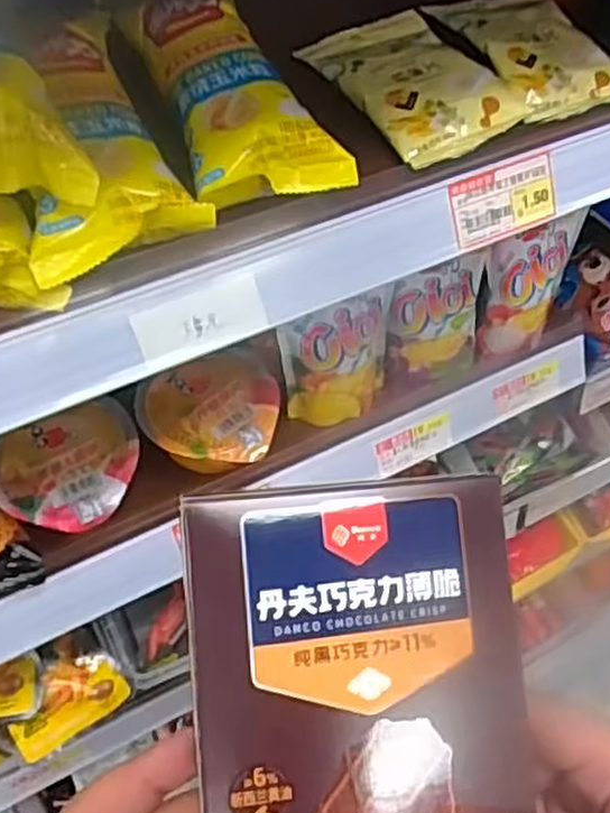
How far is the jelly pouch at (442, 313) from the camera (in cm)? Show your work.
Opposite edges: (483, 251), (390, 389)
Actual size ≈ 11.7 cm
Size in pixels = sqrt((483 - 390)^2 + (389 - 251)^2) = 166 px
Focal length ≈ 820 px
Distance = focal length * actual size / size in pixels = 820 * 11.7 / 166 = 57.8 cm
